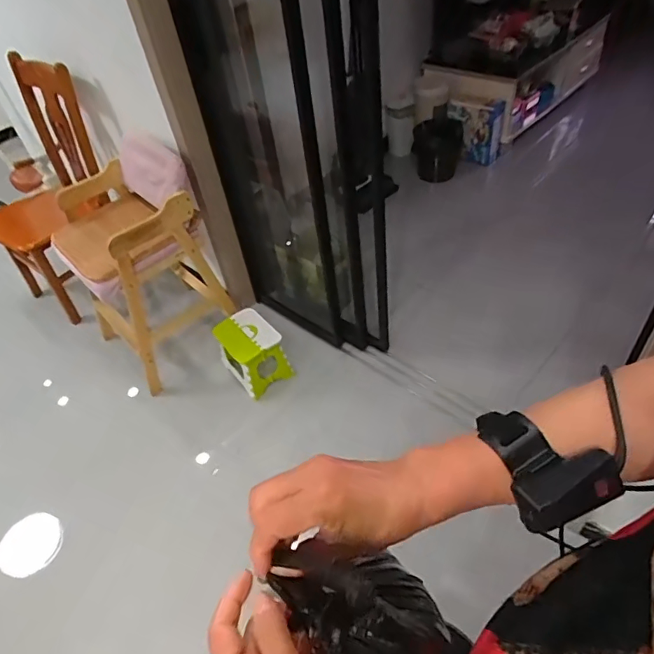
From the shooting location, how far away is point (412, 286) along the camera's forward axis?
6.819ft

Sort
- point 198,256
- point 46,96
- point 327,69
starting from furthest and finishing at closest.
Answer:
point 46,96 → point 198,256 → point 327,69

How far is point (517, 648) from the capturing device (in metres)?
0.36

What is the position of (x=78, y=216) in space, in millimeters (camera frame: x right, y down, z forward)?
(-910, -403, 1788)

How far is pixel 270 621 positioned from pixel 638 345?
863mm

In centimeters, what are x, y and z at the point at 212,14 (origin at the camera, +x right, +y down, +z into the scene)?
(-33.6, -91.7, 143.5)

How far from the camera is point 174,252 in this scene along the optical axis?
166.4 centimetres

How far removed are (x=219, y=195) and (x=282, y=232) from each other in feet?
1.20

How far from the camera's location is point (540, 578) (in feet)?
1.37

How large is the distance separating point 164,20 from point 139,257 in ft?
2.25

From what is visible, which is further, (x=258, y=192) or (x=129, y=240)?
(x=258, y=192)

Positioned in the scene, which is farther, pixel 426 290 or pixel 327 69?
pixel 426 290

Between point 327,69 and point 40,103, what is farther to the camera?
point 40,103

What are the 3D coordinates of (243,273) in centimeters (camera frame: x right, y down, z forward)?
(-34.4, -22.0, 201.2)

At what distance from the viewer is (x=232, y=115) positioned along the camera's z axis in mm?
1639

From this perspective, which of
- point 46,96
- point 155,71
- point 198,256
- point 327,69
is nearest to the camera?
point 327,69

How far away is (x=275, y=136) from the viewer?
176.2cm

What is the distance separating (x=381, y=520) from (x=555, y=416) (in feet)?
0.51

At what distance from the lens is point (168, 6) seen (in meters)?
1.39

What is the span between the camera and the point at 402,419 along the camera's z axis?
1.60 m

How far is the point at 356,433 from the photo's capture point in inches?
60.24

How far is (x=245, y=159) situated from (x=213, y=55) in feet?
1.24

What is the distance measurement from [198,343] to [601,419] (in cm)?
193.0
